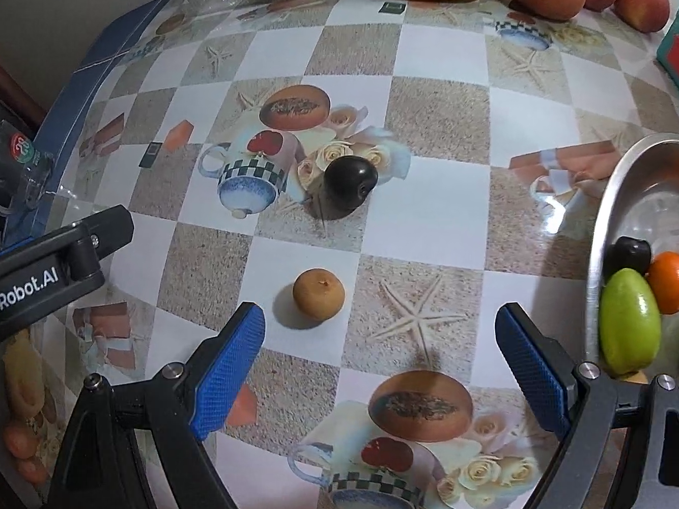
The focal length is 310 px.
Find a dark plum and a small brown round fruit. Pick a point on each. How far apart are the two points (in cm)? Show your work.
Dark plum: at (628, 254), depth ≈ 13.0 cm
Small brown round fruit: at (318, 294), depth ≈ 13.9 cm
Difference in the image plane ≈ 16.6 cm
Depth difference = 13.9 − 13.0 = 0.9 cm
Straight-line distance = √(difference in the image plane² + depth difference²) = √(16.6² + 0.9²) = 16.6 cm
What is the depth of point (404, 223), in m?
0.169
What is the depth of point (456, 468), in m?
0.123
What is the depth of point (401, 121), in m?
0.189
